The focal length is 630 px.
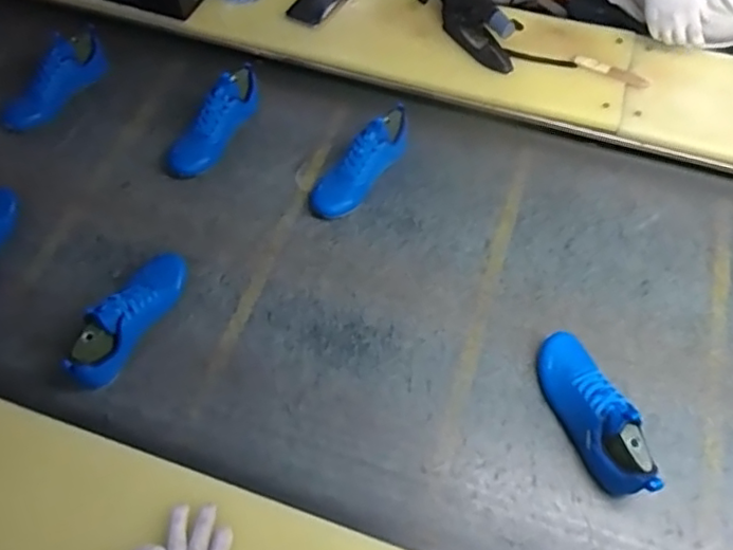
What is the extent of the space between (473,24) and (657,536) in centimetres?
92.6

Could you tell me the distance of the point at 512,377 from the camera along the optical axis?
0.919 m

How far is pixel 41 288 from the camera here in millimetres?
1025

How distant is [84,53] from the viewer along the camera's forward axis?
3.902 ft

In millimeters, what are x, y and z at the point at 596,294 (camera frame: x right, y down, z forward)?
(367, 31, 1013)

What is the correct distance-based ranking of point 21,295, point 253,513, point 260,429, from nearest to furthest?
point 253,513 < point 260,429 < point 21,295

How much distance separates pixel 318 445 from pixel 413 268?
0.318m

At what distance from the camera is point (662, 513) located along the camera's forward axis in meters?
0.832

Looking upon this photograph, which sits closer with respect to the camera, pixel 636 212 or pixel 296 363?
pixel 296 363

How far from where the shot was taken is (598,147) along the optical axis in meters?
1.139

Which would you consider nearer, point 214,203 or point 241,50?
point 214,203

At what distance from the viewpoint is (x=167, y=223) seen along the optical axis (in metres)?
1.088

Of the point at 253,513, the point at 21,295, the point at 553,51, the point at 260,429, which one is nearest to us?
the point at 253,513

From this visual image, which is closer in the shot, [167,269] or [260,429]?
[260,429]

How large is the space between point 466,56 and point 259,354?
27.04 inches

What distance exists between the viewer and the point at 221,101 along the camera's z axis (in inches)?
43.18

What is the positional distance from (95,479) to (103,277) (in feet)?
1.188

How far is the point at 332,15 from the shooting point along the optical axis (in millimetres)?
1243

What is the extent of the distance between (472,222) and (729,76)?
0.606m

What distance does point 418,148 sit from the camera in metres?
1.119

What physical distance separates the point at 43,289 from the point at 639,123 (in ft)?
3.467

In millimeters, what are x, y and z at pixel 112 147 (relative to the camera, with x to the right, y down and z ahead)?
(-465, -233, 1160)

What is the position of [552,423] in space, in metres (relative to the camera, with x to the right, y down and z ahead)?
(0.261, 0.208, 0.887)
